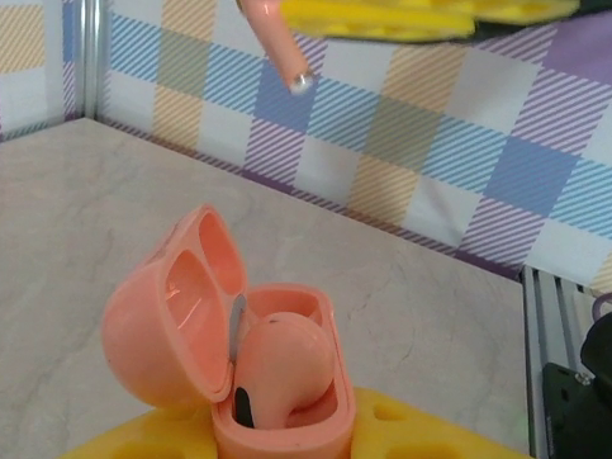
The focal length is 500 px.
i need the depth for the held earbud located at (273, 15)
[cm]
9.2 cm

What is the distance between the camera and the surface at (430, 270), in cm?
63.4 cm

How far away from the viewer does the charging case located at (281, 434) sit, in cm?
6.5 cm

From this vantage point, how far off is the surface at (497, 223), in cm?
69.9 cm

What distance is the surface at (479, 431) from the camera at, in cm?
42.3 cm

